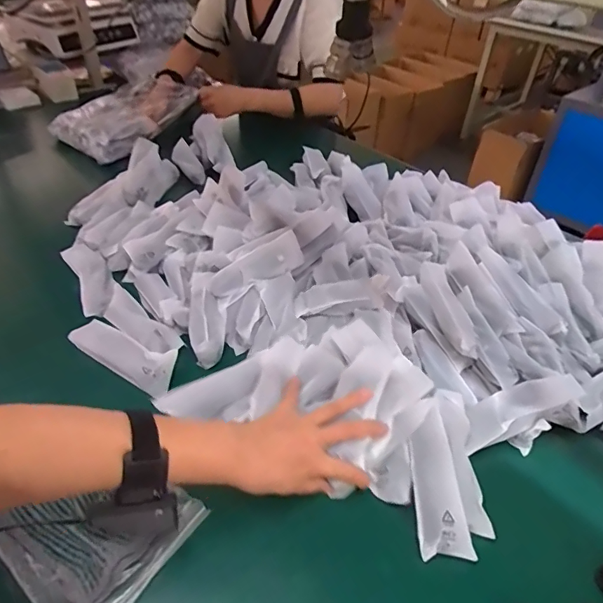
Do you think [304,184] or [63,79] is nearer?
[304,184]

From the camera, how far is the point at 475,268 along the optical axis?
0.67 meters

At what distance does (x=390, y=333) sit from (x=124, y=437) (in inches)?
13.25

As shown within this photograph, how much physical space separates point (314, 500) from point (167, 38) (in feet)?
5.27

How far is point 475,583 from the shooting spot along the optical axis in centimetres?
42.0

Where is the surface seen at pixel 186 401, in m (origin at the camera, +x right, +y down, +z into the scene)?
(-0.130, 0.113, 0.527)

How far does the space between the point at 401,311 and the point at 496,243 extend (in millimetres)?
238

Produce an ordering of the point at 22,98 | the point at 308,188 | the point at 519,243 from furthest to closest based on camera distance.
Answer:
the point at 22,98
the point at 308,188
the point at 519,243

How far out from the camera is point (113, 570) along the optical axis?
1.338ft

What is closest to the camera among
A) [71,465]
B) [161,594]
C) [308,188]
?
[71,465]

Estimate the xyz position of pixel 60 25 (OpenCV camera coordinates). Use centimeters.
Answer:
(-69.0, -79.0, 133.0)

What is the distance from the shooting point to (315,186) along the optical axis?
3.049ft

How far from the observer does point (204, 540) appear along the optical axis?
44.0 centimetres

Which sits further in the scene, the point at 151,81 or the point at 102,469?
the point at 151,81

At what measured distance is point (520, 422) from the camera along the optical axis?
0.52 metres

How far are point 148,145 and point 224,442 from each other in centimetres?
76.8

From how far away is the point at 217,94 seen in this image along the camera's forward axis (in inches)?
42.46

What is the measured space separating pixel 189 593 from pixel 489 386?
40.1 cm

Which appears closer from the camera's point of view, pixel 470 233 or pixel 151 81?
pixel 470 233

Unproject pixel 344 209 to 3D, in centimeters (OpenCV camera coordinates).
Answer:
(8.4, -18.0, 90.4)

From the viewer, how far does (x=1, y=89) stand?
1.27 metres

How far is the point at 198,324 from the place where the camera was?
2.023ft

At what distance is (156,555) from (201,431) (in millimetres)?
125
